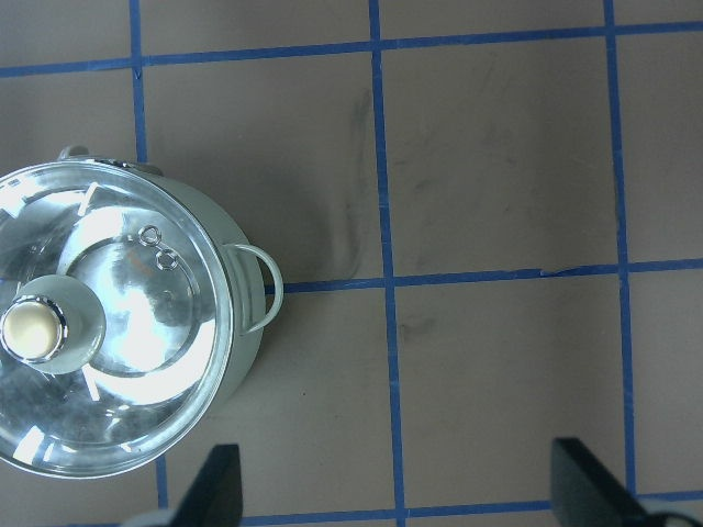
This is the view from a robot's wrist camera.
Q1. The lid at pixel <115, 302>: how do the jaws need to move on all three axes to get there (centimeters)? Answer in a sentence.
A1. To bring the fingertips to the lid at pixel <115, 302>, the gripper must move 21.4 cm to the left, 0.1 cm up and 27.1 cm forward.

